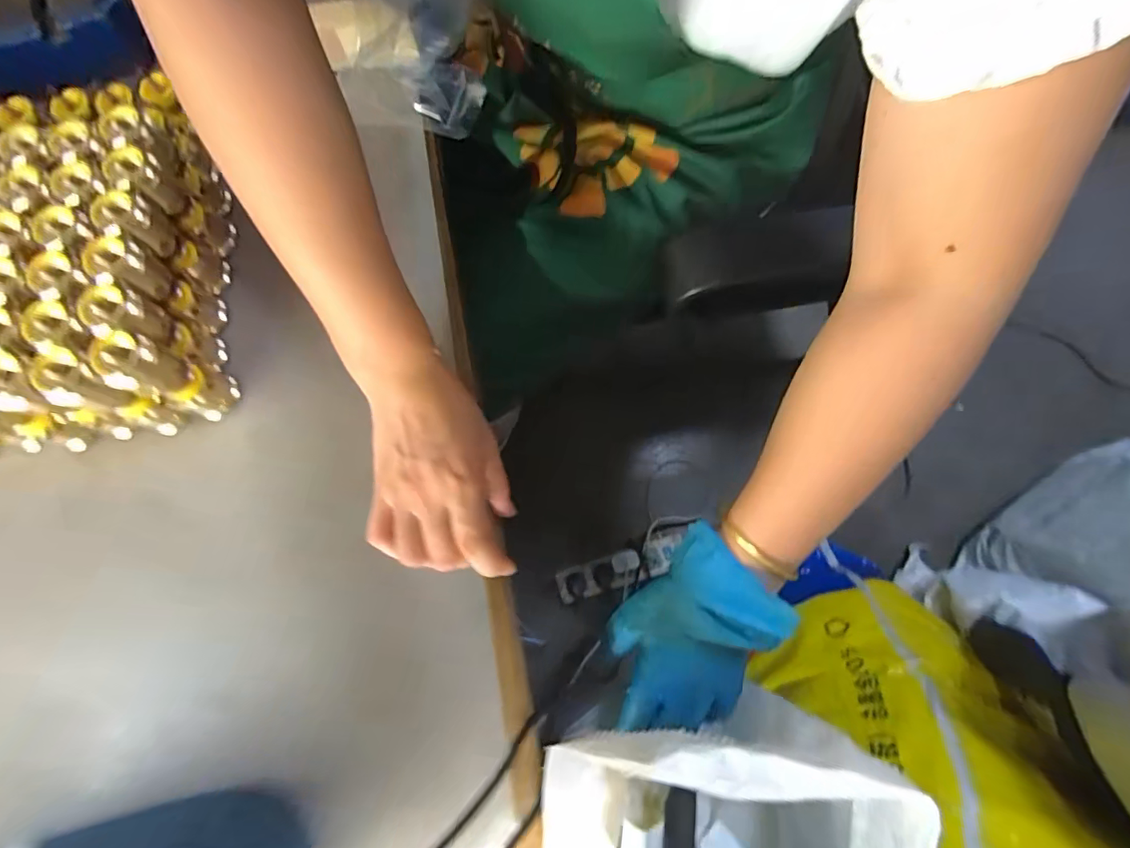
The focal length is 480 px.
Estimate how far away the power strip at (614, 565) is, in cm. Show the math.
Edges: (557, 592), (686, 530)
Real size: about 24.6 cm
Size in the image = sqrt((686 - 557)^2 + (592 - 530)^2) = 143 px
Depth = focal length * real size / size in the image = 480 * 24.6 / 143 = 82.6 cm
